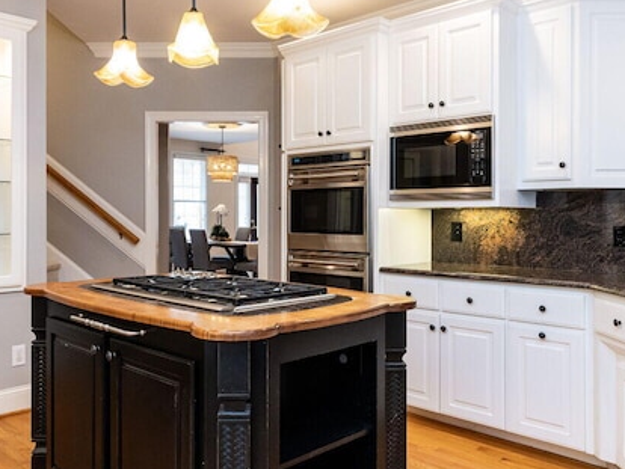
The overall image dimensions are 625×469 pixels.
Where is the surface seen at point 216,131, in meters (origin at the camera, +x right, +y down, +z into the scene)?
(-1.66, -1.77, 10.08)

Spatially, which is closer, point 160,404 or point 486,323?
point 160,404

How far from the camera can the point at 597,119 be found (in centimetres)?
307

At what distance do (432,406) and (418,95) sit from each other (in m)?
1.77

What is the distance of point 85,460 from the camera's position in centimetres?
220

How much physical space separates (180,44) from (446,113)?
1739 millimetres

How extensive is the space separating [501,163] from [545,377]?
1.11 m

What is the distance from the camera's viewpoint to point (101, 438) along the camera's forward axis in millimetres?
2102

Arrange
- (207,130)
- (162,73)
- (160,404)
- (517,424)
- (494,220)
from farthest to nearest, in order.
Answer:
(207,130)
(162,73)
(494,220)
(517,424)
(160,404)

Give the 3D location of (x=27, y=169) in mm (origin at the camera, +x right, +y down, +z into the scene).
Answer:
(-1740, -397, 3523)

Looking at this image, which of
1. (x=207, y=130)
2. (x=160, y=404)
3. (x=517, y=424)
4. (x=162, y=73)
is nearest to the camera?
(x=160, y=404)

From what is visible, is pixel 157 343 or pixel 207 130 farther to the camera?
pixel 207 130

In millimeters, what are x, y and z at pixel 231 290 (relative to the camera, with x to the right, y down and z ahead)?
(-285, 194, 2073)

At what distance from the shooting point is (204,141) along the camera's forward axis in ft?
35.6

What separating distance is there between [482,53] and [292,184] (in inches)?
57.4

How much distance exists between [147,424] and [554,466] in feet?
6.70

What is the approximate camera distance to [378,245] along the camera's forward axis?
11.8ft

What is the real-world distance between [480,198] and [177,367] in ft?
6.77

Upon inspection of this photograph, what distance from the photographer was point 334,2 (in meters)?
4.00

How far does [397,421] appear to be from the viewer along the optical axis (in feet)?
7.27

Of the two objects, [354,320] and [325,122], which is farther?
[325,122]

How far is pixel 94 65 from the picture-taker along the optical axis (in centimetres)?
498

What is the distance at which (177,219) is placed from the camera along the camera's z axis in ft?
34.8
